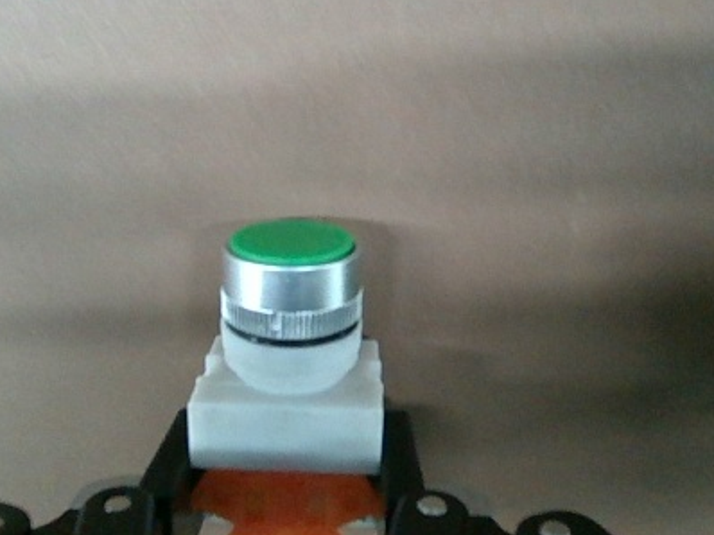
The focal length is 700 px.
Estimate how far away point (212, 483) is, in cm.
13.2
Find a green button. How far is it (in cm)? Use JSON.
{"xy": [296, 243], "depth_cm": 12.9}
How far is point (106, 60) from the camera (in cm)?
14.1
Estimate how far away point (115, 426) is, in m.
0.163
